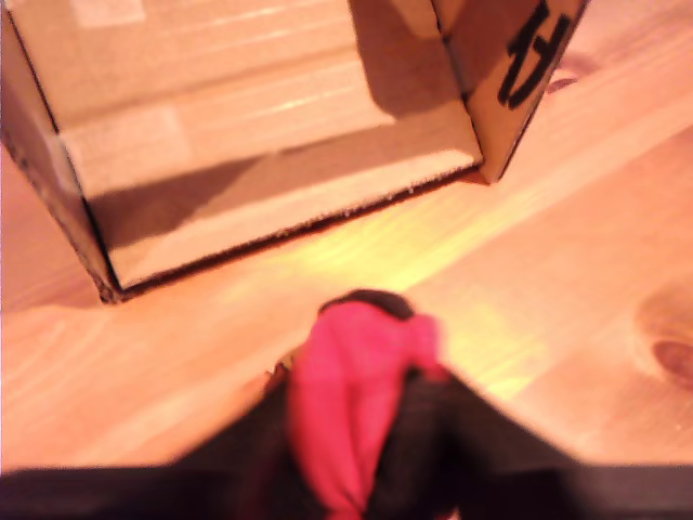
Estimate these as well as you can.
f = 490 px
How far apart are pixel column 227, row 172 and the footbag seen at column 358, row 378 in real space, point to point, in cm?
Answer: 8.8
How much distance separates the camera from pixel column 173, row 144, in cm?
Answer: 15.5
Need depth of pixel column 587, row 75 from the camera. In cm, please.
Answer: 23.0
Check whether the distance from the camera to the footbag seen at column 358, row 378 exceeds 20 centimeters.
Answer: nope
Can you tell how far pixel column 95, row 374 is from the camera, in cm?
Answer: 14.4
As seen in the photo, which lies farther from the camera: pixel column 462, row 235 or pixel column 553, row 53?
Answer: pixel column 462, row 235
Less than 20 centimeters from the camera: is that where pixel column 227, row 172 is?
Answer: yep
